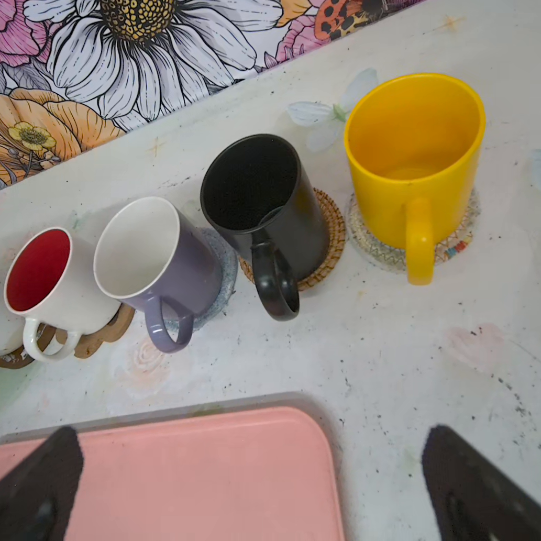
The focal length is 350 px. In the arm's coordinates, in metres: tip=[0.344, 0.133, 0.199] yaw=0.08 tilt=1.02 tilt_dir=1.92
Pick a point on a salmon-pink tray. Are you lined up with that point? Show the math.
Salmon-pink tray: pixel (221, 476)
Where the gripper would land, going straight down: (356, 448)
Offset right in the picture ≈ -0.105 m
Offset up in the picture ≈ -0.017 m
Picture right, in the arm's axes = (cos(yaw), sin(yaw)) = (cos(0.08), sin(0.08)) = (0.997, 0.080)
Picture up, in the arm's axes = (-sin(yaw), cos(yaw)) = (-0.080, 0.997)
Move = offset right · picture right + offset up · picture up = -0.105 · (0.997, 0.080) + (-0.017) · (-0.080, 0.997) = (-0.103, -0.025) m
New position = tip + move = (0.344, 0.133) + (-0.103, -0.025) = (0.241, 0.108) m
Length of the move = √((-0.103)² + (-0.025)²) = 0.106 m
Lined up (within 0.02 m)? 0.106 ≥ 0.02, so no
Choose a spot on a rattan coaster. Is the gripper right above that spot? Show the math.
Rattan coaster: pixel (340, 241)
Where the gripper would land, going straight down: (356, 448)
Offset right in the picture ≈ 0.009 m (as if seen from straight overhead; perspective puts the point's pixel left of the landing spot)
Offset up in the picture ≈ 0.154 m
Picture right, in the arm's axes = (cos(yaw), sin(yaw)) = (cos(0.08), sin(0.08)) = (0.997, 0.080)
Picture up, in the arm's axes = (-sin(yaw), cos(yaw)) = (-0.080, 0.997)
Move = offset right · picture right + offset up · picture up = 0.009 · (0.997, 0.080) + 0.154 · (-0.080, 0.997) = (-0.003, 0.154) m
New position = tip + move = (0.344, 0.133) + (-0.003, 0.154) = (0.341, 0.287) m
Length of the move = √((-0.003)² + 0.154²) = 0.154 m
Lined up (within 0.02 m)? 0.154 ≥ 0.02, so no
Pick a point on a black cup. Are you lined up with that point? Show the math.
Black cup: pixel (287, 236)
Where the gripper would land, going straight down: (356, 448)
Offset right in the picture ≈ -0.019 m
Offset up in the picture ≈ 0.127 m
Picture right, in the arm's axes = (cos(yaw), sin(yaw)) = (cos(0.08), sin(0.08)) = (0.997, 0.080)
Picture up, in the arm's axes = (-sin(yaw), cos(yaw)) = (-0.080, 0.997)
Move = offset right · picture right + offset up · picture up = -0.019 · (0.997, 0.080) + 0.127 · (-0.080, 0.997) = (-0.029, 0.125) m
New position = tip + move = (0.344, 0.133) + (-0.029, 0.125) = (0.315, 0.258) m
Length of the move = √((-0.029)² + 0.125²) = 0.128 m
Lined up (within 0.02 m)? 0.128 ≥ 0.02, so no
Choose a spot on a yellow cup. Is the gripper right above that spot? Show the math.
Yellow cup: pixel (417, 123)
Where the gripper would land, going straight down: (356, 448)
Offset right in the picture ≈ 0.083 m
Offset up in the picture ≈ 0.197 m
Picture right, in the arm's axes = (cos(yaw), sin(yaw)) = (cos(0.08), sin(0.08)) = (0.997, 0.080)
Picture up, in the arm's axes = (-sin(yaw), cos(yaw)) = (-0.080, 0.997)
Move = offset right · picture right + offset up · picture up = 0.083 · (0.997, 0.080) + 0.197 · (-0.080, 0.997) = (0.067, 0.203) m
New position = tip + move = (0.344, 0.133) + (0.067, 0.203) = (0.411, 0.336) m
Length of the move = √(0.067² + 0.203²) = 0.214 m
Lined up (within 0.02 m)? 0.214 ≥ 0.02, so no
